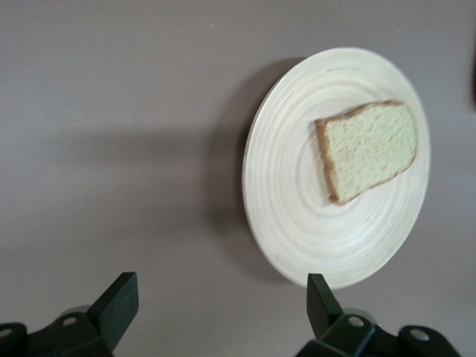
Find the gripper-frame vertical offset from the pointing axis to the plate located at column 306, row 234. Move the gripper 2.6 cm down.
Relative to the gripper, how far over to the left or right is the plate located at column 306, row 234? 9.7 cm to the right, approximately.
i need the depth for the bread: Close to 38.5 cm.
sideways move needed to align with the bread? My estimate is 18.1 cm to the right.
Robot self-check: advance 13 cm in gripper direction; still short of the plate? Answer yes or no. yes
